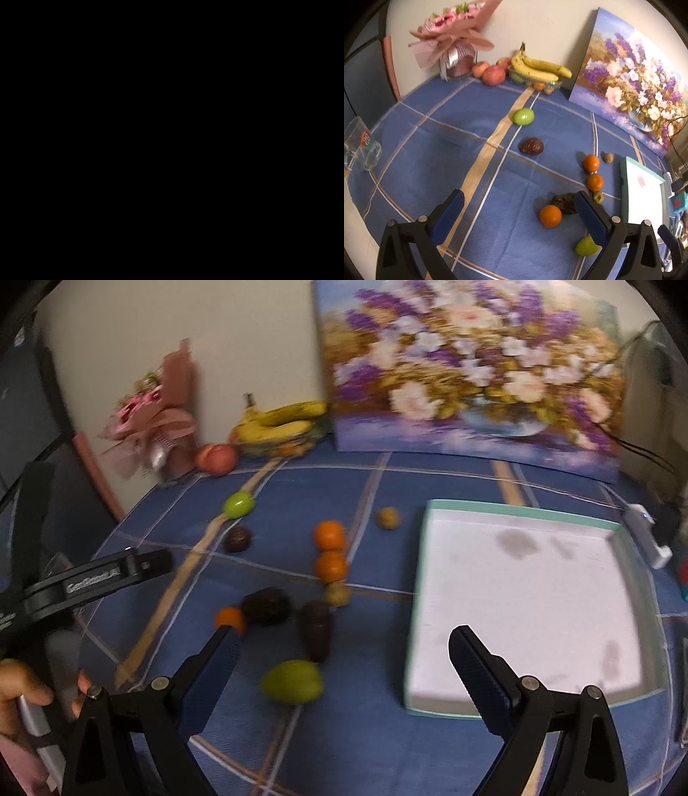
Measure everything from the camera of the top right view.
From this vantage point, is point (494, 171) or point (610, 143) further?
point (610, 143)

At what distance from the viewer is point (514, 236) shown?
16.8 centimetres

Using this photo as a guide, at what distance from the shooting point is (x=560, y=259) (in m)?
0.15

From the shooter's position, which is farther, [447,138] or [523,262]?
[447,138]

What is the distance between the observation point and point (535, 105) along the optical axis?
0.35 m

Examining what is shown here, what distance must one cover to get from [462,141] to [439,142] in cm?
5.1

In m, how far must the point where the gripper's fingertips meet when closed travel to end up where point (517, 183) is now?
0.09

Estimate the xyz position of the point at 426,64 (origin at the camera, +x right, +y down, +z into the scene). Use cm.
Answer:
(-29.2, -27.6, 27.8)

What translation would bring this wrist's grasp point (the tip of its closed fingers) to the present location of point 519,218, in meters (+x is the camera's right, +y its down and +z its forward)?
(0.004, 0.070, 0.055)

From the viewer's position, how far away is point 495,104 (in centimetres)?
33.1

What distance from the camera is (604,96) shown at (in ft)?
1.15

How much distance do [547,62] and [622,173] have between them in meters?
0.41

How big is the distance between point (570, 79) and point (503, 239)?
547 mm

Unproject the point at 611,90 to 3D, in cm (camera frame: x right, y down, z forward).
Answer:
(31.8, -20.6, 32.8)

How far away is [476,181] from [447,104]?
0.24m

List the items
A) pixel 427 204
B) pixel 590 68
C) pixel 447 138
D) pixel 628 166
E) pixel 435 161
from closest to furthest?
1. pixel 427 204
2. pixel 435 161
3. pixel 447 138
4. pixel 628 166
5. pixel 590 68

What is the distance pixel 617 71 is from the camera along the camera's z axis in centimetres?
28.0

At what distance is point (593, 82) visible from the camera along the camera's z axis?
33.9cm

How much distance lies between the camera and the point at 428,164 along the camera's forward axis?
0.21m

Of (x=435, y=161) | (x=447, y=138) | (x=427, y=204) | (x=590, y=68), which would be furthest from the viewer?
(x=590, y=68)

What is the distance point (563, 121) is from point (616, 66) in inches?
11.27

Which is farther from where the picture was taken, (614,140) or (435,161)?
(614,140)

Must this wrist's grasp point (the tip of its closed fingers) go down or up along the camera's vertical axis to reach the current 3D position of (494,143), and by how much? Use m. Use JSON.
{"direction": "up", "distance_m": 0.050}

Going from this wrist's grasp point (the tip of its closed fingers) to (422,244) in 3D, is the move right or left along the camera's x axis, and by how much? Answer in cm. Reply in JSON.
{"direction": "left", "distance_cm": 4.7}

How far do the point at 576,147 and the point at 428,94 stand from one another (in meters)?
0.47

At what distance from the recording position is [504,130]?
28.0cm

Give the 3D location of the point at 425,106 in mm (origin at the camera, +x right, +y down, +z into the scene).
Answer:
(-265, -127, 295)
